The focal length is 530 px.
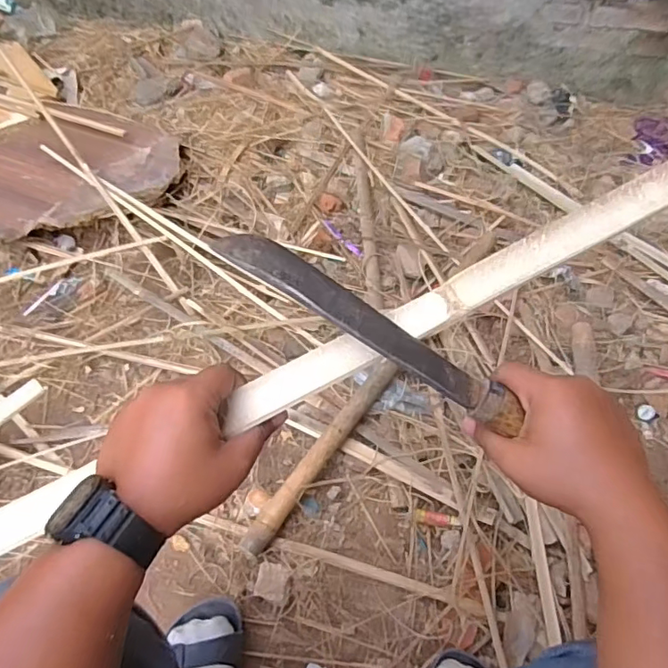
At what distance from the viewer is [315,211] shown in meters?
1.211

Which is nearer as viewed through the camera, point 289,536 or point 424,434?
point 289,536

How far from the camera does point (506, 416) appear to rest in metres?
0.375

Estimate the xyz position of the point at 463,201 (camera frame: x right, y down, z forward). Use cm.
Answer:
(30.2, -30.5, 123.0)

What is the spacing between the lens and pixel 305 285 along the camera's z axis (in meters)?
0.377

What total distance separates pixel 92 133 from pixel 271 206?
0.431m

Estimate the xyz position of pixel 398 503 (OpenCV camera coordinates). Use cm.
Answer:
(10.5, 27.1, 84.1)

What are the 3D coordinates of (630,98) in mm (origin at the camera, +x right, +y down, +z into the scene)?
(818, -644, 1448)

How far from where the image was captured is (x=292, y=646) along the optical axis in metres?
0.723

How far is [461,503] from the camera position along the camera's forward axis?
0.796 metres

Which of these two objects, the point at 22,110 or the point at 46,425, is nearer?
the point at 46,425

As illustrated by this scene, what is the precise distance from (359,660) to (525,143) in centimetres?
122.0

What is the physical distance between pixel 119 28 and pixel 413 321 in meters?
1.639

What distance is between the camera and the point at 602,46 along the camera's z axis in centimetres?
139.3

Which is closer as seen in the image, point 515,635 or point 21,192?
point 515,635

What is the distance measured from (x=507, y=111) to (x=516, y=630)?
1243 mm

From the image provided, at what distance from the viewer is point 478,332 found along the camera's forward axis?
1.035 m

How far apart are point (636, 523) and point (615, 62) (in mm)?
1495

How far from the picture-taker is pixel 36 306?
1.070 m

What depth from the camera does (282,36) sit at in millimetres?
1557

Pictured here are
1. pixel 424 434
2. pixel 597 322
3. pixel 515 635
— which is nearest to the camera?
pixel 515 635

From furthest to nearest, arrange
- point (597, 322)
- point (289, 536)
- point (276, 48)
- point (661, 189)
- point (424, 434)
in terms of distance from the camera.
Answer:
point (276, 48) > point (597, 322) > point (424, 434) > point (289, 536) > point (661, 189)

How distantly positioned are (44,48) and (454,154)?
113.3cm
